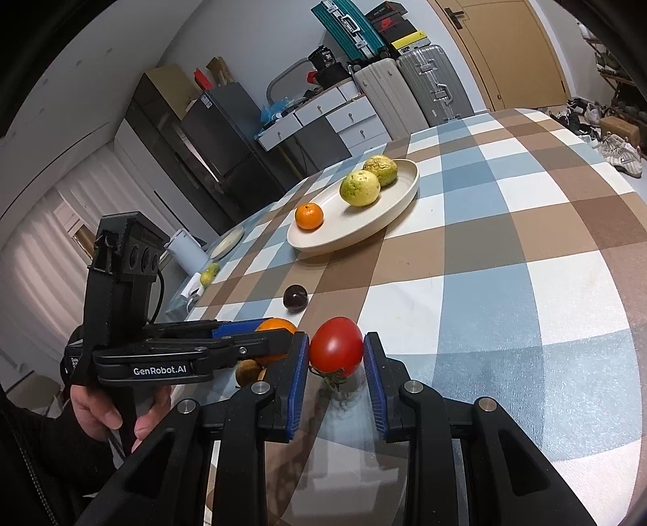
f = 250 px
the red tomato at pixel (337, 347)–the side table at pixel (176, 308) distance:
1.080 m
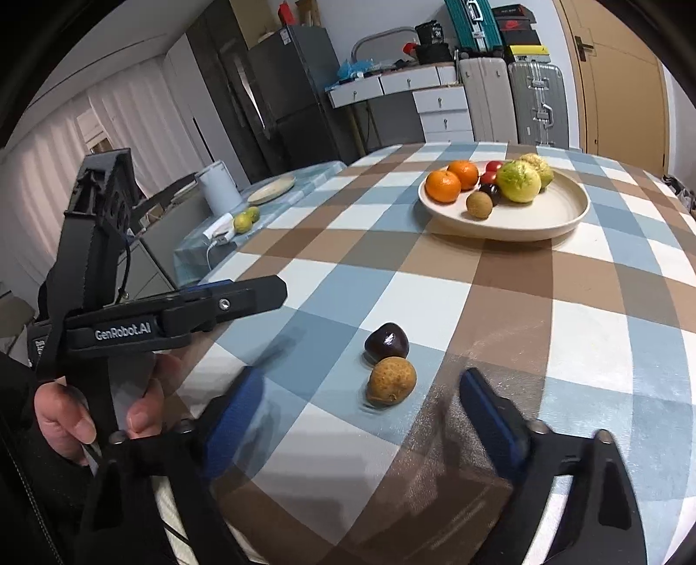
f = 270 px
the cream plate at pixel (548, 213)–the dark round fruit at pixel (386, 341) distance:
0.231 m
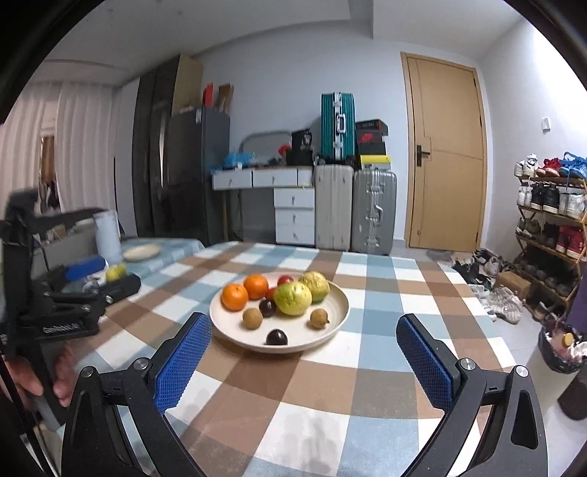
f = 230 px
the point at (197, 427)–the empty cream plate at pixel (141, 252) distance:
0.949 m
